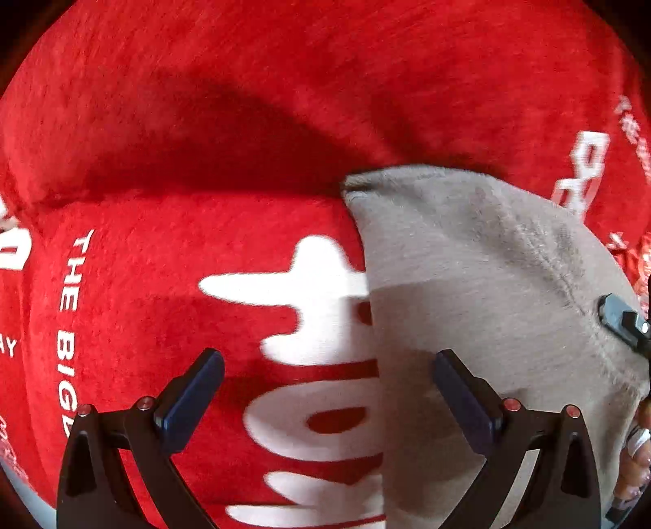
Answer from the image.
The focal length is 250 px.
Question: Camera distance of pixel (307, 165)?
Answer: That's 17.5 cm.

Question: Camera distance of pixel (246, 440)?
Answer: That's 14.6 cm.

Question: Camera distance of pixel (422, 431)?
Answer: That's 11.2 cm.

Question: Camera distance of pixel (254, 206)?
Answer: That's 21.3 cm.

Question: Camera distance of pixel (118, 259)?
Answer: That's 17.8 cm.

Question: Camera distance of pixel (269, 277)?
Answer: That's 19.2 cm.

